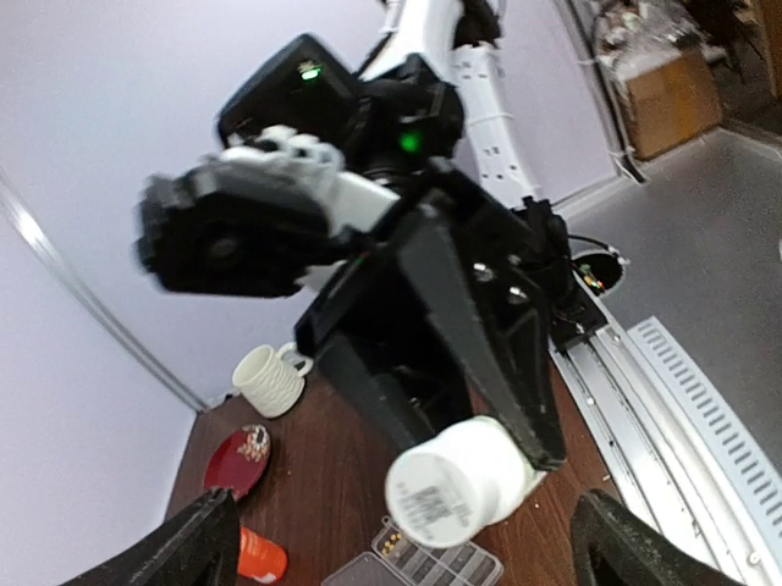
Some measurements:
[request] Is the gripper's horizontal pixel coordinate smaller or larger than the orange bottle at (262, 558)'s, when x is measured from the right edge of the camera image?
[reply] Smaller.
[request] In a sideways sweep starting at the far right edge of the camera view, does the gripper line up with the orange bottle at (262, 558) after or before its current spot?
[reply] After.
